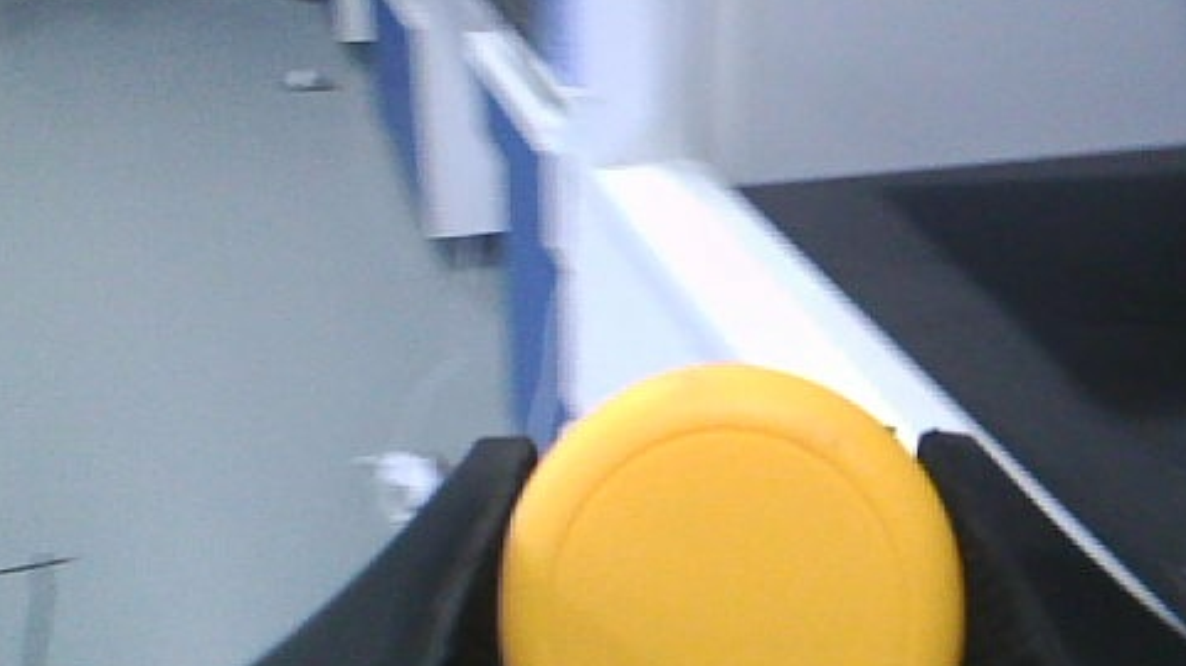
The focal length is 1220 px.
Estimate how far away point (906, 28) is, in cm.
80.0
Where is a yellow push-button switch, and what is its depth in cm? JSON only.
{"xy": [731, 603], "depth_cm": 9.8}
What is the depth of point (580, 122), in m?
0.766
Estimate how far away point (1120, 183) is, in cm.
85.0
